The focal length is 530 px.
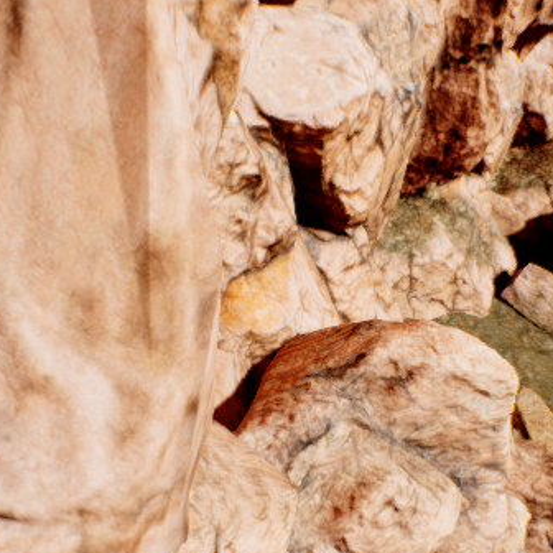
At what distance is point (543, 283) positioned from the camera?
21529mm

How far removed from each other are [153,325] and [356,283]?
10.5 metres

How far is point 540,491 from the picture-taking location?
12057 millimetres

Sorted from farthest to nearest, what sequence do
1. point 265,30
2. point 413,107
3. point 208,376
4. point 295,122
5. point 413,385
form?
point 413,107
point 265,30
point 295,122
point 413,385
point 208,376

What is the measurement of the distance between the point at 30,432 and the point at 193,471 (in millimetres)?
1289

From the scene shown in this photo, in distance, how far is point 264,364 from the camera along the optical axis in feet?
33.6

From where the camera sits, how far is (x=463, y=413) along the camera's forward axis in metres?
8.48

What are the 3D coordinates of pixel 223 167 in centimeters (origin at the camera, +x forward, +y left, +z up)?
(956, 88, 183)

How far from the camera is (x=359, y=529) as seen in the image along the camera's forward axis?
7.49 m

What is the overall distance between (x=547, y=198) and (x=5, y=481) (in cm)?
2940

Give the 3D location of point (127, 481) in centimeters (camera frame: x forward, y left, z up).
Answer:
(307, 87, -122)

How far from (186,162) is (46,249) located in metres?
0.91

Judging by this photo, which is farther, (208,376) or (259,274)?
(259,274)

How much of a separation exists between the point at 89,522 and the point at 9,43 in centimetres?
267

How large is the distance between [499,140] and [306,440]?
17.7 meters

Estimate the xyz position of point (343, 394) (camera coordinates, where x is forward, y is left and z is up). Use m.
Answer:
(8.33, -1.10, -1.94)

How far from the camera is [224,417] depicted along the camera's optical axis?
30.8ft

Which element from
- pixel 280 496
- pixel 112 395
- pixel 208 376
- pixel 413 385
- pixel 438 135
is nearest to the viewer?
pixel 112 395

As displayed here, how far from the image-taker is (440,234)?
19504 millimetres

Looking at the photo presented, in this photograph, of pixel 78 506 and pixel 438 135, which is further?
pixel 438 135

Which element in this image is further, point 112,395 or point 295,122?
point 295,122

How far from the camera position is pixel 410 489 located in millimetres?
7644

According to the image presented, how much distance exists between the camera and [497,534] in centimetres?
891
